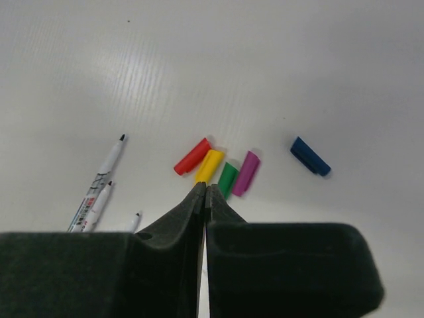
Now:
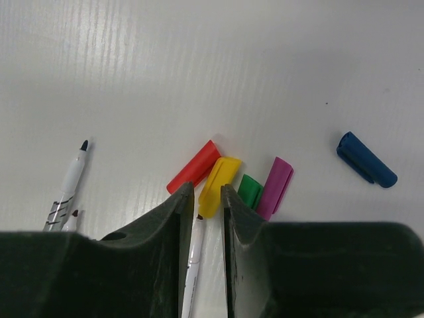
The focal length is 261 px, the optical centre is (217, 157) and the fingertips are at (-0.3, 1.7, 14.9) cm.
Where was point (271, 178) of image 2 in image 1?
[244, 166]
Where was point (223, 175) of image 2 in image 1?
[211, 162]
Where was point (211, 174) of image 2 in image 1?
[203, 160]
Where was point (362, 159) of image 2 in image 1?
[305, 154]
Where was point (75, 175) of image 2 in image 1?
[113, 157]
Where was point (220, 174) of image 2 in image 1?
[209, 161]
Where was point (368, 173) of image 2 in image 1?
[311, 165]
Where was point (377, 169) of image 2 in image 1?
[317, 162]
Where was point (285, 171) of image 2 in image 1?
[254, 161]
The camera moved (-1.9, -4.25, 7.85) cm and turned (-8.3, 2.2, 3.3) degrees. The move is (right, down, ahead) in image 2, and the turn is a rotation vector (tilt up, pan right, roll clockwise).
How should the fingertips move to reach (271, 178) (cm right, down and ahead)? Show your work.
In image 1: (244, 166)
Lens distortion: small
Corrected for the turn = (244, 166) rotated by (8.3, -2.2, -3.3) degrees = (233, 127)
Shift in y = 127 − 178 = -51 px
Pixels from centre = 127 − 157 = -30 px
Depth = (focal length × move down − pixels from centre × move ahead) / shift = (261 × (-4.25) − (-30) × 7.85) / (-51) = (-1109.25 − (-235.5)) / (-51) = -873.75 / (-51) = 17.1 cm
Right of the camera = (x − centre x) × depth / focal length = (271 − 217) × 17.1 / 261 = 3.5 cm
Down from the camera = (y − centre y) × depth / focal length = (178 − 157) × 17.1 / 261 = 1.4 cm
From the fingertips = (right, down, depth) − fingertips = (3.5, 1.4, 17.1) − (-0.3, 1.7, 14.9) = (3.8, -0.3, 2.2) cm
Between the fingers? no
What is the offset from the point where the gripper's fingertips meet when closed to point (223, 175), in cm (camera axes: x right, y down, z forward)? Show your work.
In image 1: (211, 162)
Lens distortion: small
Corrected for the turn = (211, 162) rotated by (8.3, -2.2, -3.3) degrees = (200, 125)
Shift in y = 125 − 175 = -50 px
Pixels from centre = 125 − 157 = -32 px
Depth = (focal length × move down − pixels from centre × move ahead) / shift = (261 × (-4.25) − (-32) × 7.85) / (-50) = (-1109.25 − (-251.2)) / (-50) = -858.05 / (-50) = 17.2 cm
Right of the camera = (x − centre x) × depth / focal length = (223 − 217) × 17.2 / 261 = 0.4 cm
Down from the camera = (y − centre y) × depth / focal length = (175 − 157) × 17.2 / 261 = 1.2 cm
From the fingertips = (right, down, depth) − fingertips = (0.4, 1.2, 17.2) − (-0.3, 1.7, 14.9) = (0.7, -0.5, 2.3) cm
Between the fingers? no
